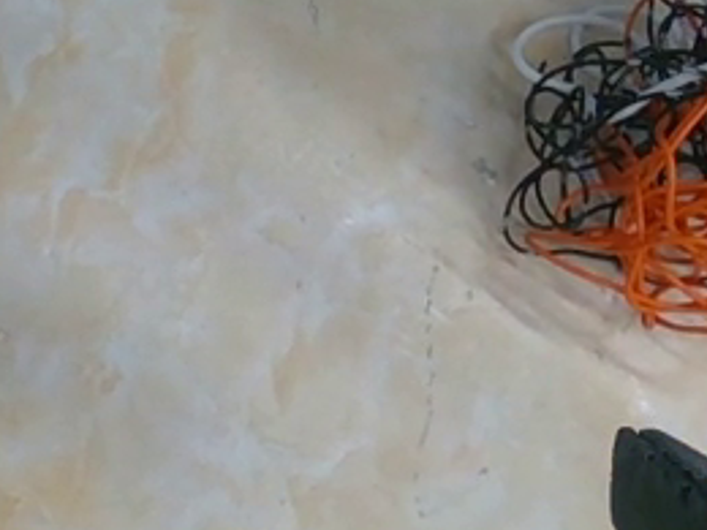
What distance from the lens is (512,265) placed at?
0.334 meters

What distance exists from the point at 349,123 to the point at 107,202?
7.0cm

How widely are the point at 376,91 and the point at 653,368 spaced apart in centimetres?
11.2

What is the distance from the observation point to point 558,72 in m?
0.343

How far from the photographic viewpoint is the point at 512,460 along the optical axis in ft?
1.069

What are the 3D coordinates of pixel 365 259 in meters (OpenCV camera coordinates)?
(0.003, -0.001, 0.321)

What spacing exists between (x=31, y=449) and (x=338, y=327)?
8.6 cm

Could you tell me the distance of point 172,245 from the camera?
305 millimetres

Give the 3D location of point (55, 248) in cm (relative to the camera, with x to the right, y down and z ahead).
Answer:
(-7.6, -0.4, 29.6)

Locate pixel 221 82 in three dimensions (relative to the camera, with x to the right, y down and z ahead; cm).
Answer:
(-3.6, -4.9, 31.6)

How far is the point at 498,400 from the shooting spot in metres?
0.327

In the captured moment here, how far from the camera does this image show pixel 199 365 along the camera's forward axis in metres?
0.303

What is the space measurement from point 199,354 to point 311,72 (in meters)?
0.084

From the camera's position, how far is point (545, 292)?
0.336 meters

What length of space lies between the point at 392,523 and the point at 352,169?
0.096 metres

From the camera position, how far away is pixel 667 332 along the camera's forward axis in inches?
13.63

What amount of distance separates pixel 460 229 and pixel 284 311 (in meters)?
0.056

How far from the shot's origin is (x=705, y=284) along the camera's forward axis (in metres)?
0.329
